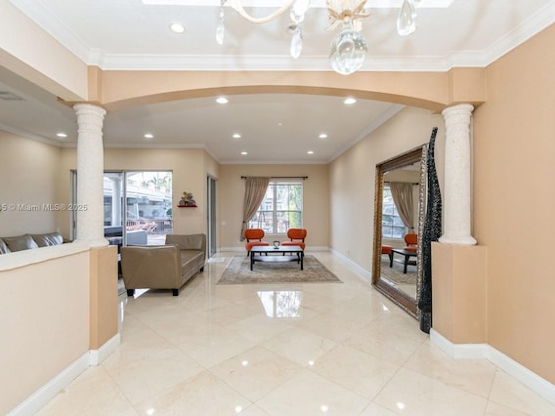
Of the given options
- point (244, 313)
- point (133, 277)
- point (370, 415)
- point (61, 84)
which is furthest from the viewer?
point (133, 277)

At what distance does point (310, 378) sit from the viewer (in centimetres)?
205

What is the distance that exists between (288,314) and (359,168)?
3.43 metres

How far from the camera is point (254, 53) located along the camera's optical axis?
2.30 meters

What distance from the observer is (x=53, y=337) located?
74.5 inches

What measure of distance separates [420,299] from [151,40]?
3.55 metres

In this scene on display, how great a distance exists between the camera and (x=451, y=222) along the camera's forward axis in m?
2.43

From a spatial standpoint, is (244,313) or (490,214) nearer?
(490,214)

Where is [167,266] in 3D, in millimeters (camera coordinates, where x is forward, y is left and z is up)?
(3936, 1680, -888)

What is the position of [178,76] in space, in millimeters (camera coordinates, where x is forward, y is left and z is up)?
(2404, 925, 1225)

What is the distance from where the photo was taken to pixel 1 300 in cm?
154

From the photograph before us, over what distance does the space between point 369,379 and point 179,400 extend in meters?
1.43

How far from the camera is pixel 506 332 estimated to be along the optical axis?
216 centimetres

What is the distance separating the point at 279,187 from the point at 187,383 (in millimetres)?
6633

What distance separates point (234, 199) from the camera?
8.02 meters

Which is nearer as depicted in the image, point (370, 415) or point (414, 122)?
point (370, 415)

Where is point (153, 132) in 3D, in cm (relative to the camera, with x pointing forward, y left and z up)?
(493, 237, 145)

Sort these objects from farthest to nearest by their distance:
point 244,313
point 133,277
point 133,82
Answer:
point 133,277 → point 244,313 → point 133,82

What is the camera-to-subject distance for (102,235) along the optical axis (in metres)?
2.42

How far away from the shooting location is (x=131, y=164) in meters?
5.78

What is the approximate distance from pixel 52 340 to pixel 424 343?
3222 mm

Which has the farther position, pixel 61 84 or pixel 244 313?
pixel 244 313

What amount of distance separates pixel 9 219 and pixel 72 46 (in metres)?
4.44
